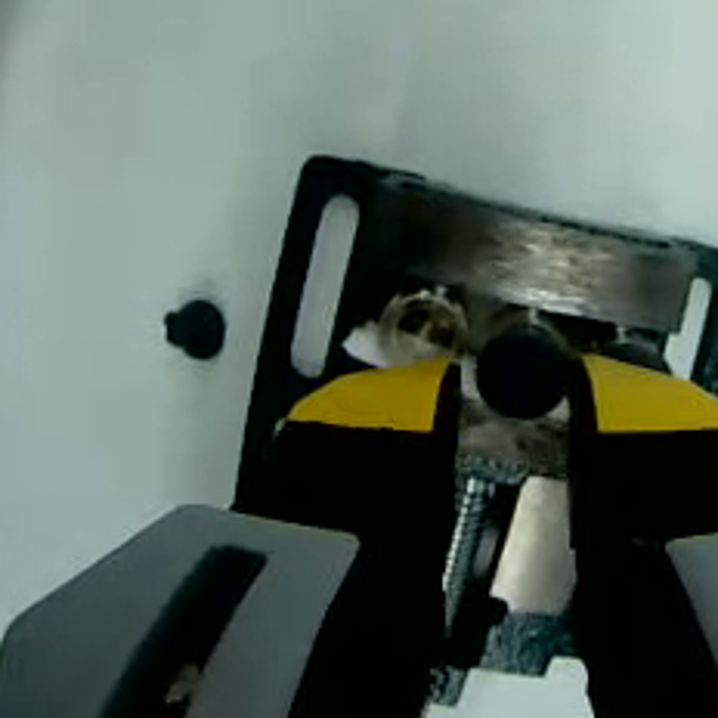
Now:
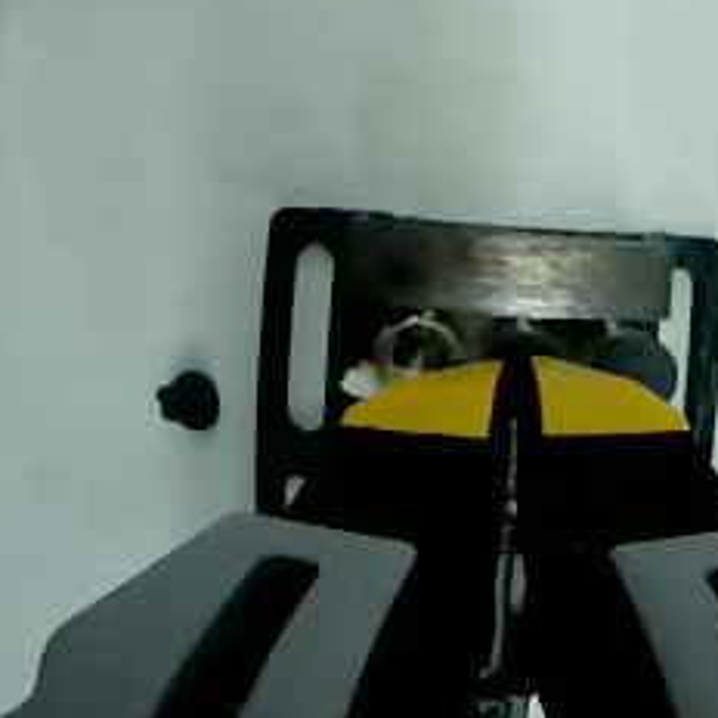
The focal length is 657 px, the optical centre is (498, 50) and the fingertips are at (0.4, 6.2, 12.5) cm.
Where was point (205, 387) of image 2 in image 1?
[213, 318]
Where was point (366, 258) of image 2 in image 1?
[385, 226]
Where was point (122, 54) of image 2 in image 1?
out of view
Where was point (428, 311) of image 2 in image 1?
[441, 286]
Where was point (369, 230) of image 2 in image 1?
[395, 197]
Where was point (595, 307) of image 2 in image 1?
[608, 309]
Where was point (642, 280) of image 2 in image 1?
[658, 289]
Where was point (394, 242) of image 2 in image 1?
[416, 215]
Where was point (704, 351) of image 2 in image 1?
[708, 366]
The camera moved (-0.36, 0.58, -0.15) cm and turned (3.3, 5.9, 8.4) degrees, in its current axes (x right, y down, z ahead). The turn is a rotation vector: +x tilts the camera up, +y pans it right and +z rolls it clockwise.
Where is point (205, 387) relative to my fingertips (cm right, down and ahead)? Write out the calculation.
Same point in image 1: (213, 318)
Lens distortion: too large to triangulate
Estimated depth: about 16.2 cm
Right of the camera: about -8.7 cm
Down from the camera: about 10.0 cm
Offset = (right, down, depth) - fingertips = (-8.7, 10.0, 16.2) - (0.4, 6.2, 12.5) = (-9.1, 3.8, 3.7) cm
Between the fingers? no
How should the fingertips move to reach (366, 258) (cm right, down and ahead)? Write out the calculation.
Same point in image 1: (385, 226)
Lens distortion: too large to triangulate
Estimated depth: about 14.2 cm
Right of the camera: about -3.0 cm
Down from the camera: about 4.7 cm
Offset = (right, down, depth) - fingertips = (-3.0, 4.7, 14.2) - (0.4, 6.2, 12.5) = (-3.4, -1.5, 1.7) cm
Between the fingers? no
